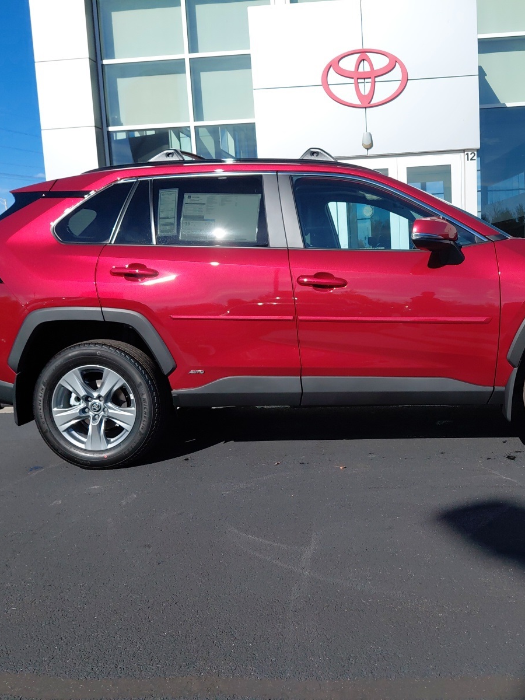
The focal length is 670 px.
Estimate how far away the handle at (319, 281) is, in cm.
350.5
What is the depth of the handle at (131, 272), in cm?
358.8
